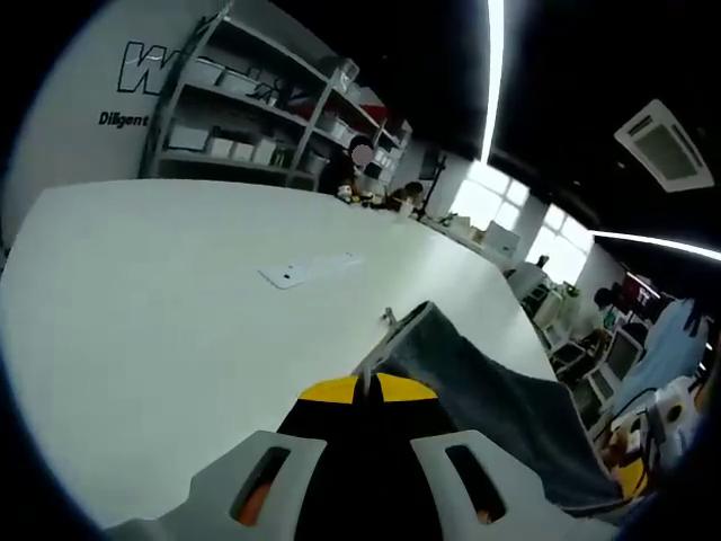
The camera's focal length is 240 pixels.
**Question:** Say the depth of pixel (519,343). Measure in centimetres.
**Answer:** 49.5 centimetres

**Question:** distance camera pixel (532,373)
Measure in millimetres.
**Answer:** 371 millimetres

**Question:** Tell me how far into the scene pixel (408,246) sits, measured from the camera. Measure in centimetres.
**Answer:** 91.1 centimetres

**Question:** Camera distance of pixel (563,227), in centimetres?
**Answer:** 445.2 centimetres

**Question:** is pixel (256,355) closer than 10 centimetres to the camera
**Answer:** No

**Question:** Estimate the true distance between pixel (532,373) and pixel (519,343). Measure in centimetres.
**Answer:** 13.6 centimetres

